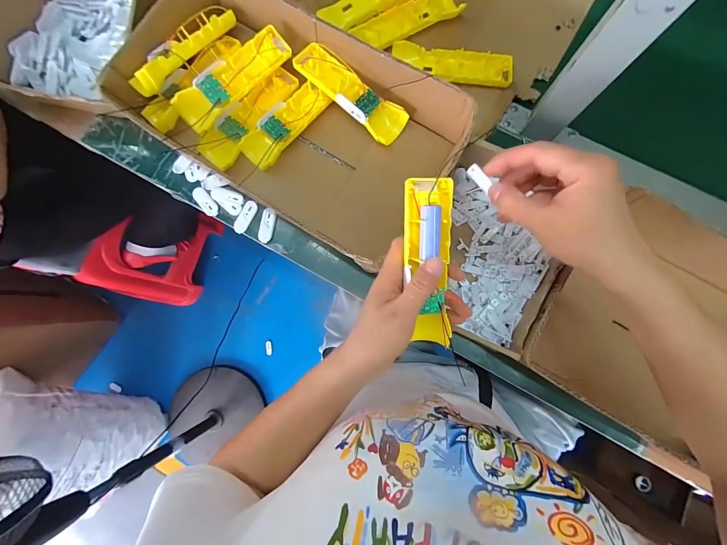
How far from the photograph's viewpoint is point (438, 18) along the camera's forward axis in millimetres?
428

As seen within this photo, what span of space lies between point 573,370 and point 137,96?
0.675 meters

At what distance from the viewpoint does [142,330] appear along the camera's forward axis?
4.001 feet

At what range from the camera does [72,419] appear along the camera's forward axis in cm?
89.9

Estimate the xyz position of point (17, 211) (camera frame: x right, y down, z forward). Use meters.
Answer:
(-0.636, -0.112, 0.567)

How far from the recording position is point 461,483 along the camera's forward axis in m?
0.217

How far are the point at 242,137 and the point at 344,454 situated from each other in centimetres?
39.7

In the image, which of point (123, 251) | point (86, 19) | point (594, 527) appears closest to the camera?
point (594, 527)

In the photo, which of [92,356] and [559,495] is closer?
[559,495]

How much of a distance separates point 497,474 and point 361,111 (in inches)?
15.77

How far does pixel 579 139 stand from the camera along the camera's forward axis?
41.8cm

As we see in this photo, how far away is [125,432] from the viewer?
3.282 feet

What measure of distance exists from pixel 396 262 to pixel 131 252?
922mm

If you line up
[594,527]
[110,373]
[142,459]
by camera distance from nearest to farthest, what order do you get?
[594,527], [142,459], [110,373]

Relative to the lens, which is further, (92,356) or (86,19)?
(92,356)

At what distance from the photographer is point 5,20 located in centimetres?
43.9

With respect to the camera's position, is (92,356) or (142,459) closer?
(142,459)

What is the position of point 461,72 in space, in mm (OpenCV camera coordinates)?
(134, -273, 420)

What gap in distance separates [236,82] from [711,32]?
27.85 inches

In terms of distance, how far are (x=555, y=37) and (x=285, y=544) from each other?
2.080ft

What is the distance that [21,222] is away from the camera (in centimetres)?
58.6

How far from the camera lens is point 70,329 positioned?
3.685 ft

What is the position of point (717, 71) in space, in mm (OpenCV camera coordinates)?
(559, -319, 487)
